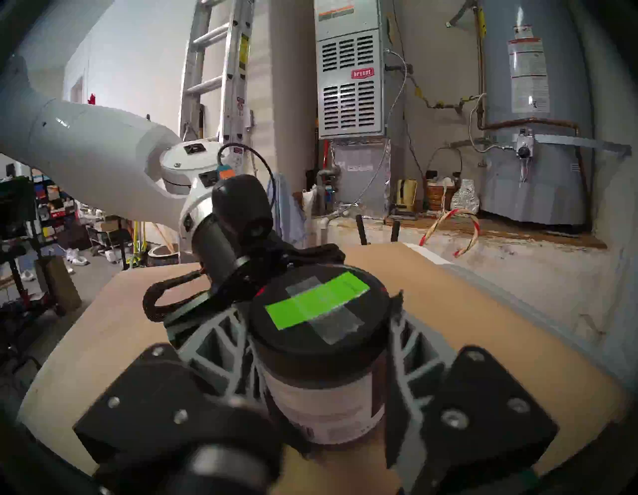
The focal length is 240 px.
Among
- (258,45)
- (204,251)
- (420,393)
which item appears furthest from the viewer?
(258,45)

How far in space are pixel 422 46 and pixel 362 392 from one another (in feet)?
7.00

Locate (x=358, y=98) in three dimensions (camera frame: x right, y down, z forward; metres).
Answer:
(0.211, -0.713, 1.156)

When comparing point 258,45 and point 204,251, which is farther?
point 258,45

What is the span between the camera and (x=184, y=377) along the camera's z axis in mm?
62

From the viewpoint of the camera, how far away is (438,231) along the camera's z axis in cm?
112.9

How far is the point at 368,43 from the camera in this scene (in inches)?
41.52

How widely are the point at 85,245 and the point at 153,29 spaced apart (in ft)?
10.03

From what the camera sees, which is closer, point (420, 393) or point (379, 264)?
point (420, 393)

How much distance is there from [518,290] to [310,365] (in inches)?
53.38

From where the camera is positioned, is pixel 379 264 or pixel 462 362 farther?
pixel 379 264

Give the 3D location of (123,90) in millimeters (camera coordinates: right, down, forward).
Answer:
(-1889, -1483, 1967)

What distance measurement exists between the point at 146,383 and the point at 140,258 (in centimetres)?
243.1

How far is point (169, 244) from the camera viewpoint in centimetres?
204.6

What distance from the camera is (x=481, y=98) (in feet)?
3.77

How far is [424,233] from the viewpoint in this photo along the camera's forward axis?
3.739 ft

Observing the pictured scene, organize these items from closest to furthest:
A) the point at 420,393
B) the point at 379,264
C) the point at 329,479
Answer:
the point at 420,393 < the point at 329,479 < the point at 379,264

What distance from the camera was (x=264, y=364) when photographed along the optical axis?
99 millimetres

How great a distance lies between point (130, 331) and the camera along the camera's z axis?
0.700ft

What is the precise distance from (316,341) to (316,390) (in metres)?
0.02

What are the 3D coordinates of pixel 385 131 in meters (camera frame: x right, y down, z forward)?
(0.347, -0.547, 1.166)

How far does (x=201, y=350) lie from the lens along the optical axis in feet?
0.26

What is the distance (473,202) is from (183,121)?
171.4 cm
